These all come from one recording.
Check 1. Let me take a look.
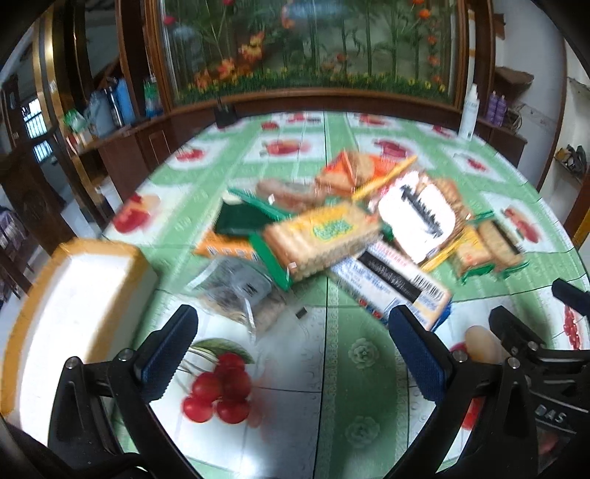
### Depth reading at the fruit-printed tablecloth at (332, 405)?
11.9 centimetres

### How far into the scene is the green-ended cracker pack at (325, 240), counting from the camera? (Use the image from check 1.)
16.1 centimetres

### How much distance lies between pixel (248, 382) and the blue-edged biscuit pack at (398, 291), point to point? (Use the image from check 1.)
12.7 centimetres

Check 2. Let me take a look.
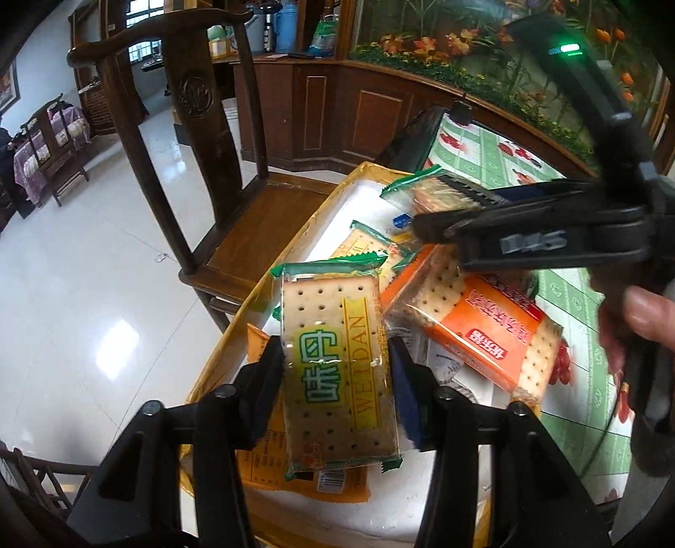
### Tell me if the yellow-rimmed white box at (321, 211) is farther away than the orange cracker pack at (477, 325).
Yes

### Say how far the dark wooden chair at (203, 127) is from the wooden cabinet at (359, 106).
107.7 centimetres

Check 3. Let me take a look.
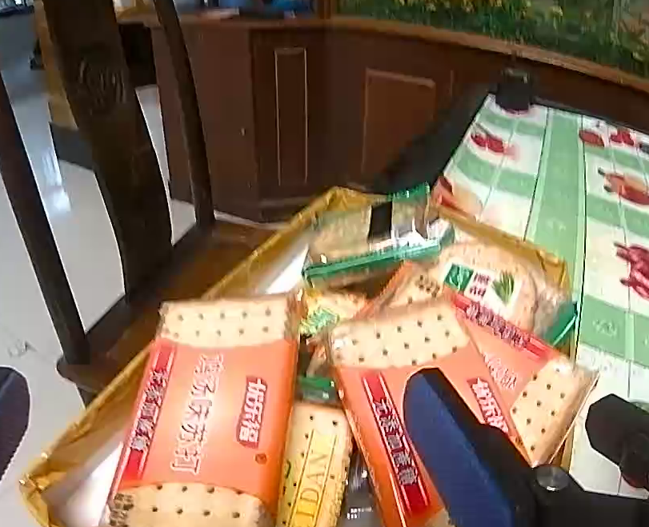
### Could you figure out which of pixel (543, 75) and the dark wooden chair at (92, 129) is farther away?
Pixel (543, 75)

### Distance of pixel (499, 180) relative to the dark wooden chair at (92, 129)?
48.5 centimetres

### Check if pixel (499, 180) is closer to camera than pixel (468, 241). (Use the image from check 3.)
No

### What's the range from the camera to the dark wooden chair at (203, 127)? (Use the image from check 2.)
39.3 centimetres

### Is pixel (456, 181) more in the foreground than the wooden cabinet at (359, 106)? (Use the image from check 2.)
Yes

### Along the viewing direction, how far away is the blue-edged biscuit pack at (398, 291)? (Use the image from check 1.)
15.4 centimetres

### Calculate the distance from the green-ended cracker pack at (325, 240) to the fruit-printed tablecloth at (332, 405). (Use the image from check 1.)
11.6 centimetres

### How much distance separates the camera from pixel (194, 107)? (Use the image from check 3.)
74.1 centimetres

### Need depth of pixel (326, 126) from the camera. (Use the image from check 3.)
162.1 centimetres

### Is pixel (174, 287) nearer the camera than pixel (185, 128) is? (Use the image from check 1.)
Yes

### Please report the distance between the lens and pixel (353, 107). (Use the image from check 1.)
103.1 centimetres

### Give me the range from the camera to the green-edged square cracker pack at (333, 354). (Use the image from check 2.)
10.6 centimetres

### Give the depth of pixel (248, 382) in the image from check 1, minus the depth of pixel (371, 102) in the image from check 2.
-99.7 centimetres

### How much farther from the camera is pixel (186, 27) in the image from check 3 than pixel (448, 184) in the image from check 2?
124.5 centimetres

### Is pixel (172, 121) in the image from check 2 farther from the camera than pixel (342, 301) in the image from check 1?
Yes

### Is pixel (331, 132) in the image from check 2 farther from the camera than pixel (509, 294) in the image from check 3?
Yes

